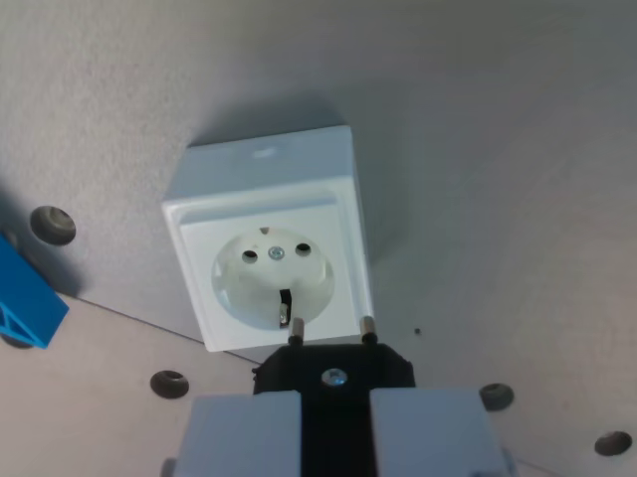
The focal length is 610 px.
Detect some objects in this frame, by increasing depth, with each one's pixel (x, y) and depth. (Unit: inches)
1. white power socket: [258, 226]; 7.4 in
2. blue plastic part: [31, 312]; 9.2 in

